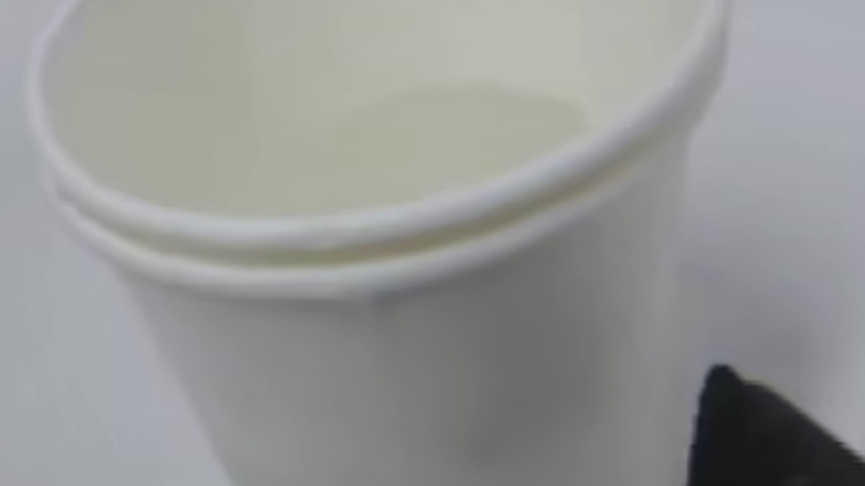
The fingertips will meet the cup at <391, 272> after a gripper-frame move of 0.6 cm to the right, 1.6 cm up and 0.8 cm forward.
